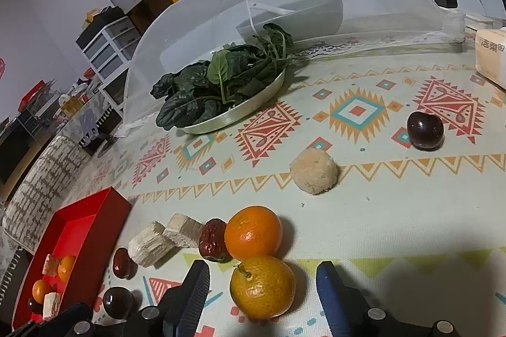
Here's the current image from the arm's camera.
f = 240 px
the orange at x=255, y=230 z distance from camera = 0.13 metres
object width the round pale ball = 0.03 metres
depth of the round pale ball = 0.15 metres
